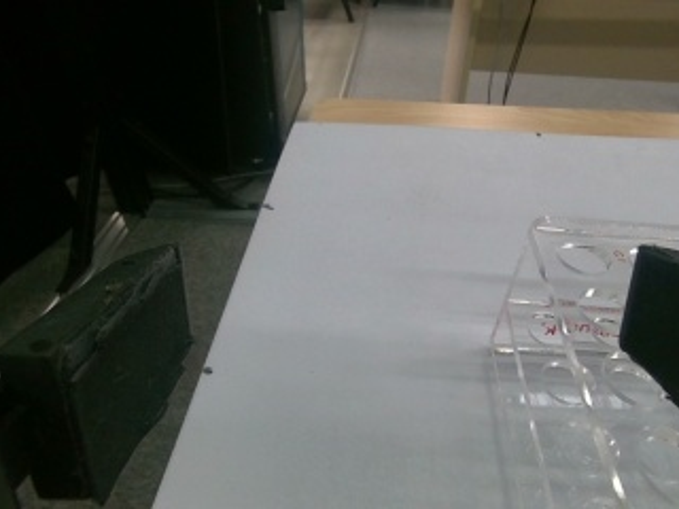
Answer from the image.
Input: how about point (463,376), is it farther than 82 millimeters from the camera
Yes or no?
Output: Yes
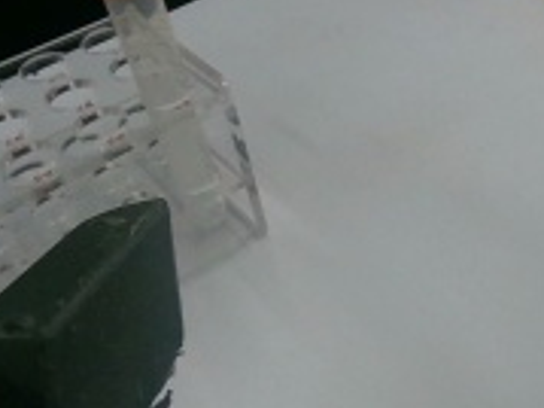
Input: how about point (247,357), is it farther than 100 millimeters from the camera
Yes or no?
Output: Yes
